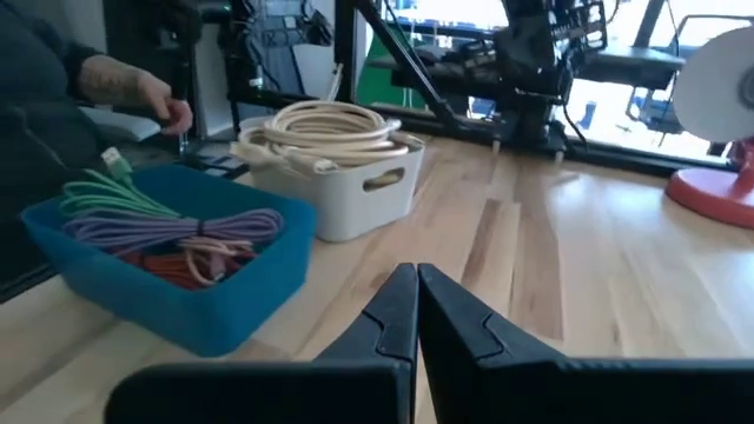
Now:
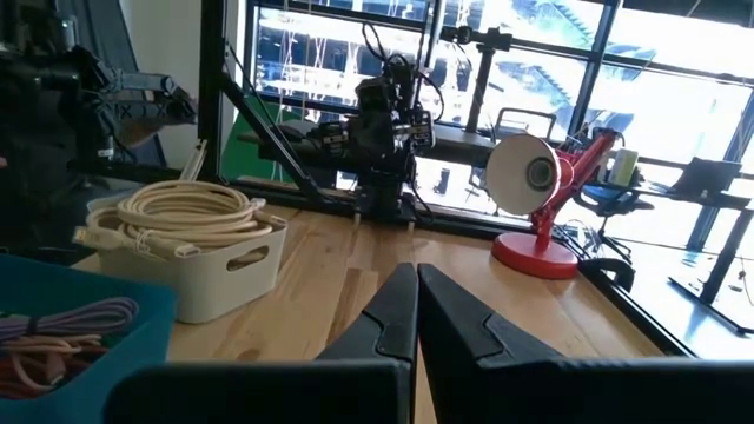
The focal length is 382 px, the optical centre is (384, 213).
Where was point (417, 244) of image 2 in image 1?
[566, 177]
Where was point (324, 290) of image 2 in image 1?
[460, 220]
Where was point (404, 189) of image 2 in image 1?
[554, 113]
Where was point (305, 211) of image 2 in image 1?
[440, 137]
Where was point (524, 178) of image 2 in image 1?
[736, 94]
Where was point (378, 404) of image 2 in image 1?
on the gripper
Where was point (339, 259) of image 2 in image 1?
[477, 188]
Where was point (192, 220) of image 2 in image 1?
[330, 138]
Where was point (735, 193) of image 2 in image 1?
out of view
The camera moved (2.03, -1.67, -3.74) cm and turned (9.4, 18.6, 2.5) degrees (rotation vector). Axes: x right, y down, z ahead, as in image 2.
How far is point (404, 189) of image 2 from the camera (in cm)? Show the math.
In image 1: (554, 113)
Lens distortion: small
With the camera's turn undone = (554, 113) rotated by (-9.4, -18.6, -2.5) degrees = (415, 180)
Shift in x = 415 - 404 = 11 px
Pixels from centre = 415 - 384 = 31 px
Depth = (focal length * move right - pixels from centre * move ahead) / shift = (382 * 2.03 - 31 * (-3.74)) / 11 = (775.46 - (-115.94)) / 11 = 891.4 / 11 = 81.0 cm
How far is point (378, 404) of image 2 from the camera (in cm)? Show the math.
In image 1: it moves with the camera, so can't triangulate
Depth by eye ~ 3.6 cm
